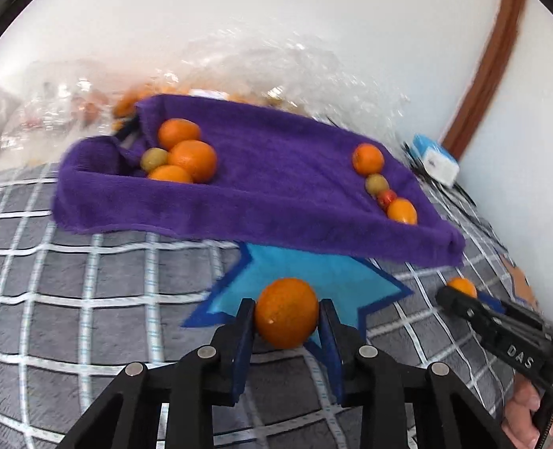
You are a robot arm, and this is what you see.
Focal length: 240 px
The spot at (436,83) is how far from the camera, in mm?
approx. 437mm
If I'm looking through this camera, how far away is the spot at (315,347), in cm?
approx. 12.5cm
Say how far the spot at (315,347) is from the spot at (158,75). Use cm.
approx. 39.1cm
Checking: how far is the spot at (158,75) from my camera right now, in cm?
approx. 28.6cm
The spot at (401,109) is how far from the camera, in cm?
approx. 38.1cm
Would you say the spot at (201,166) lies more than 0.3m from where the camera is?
no
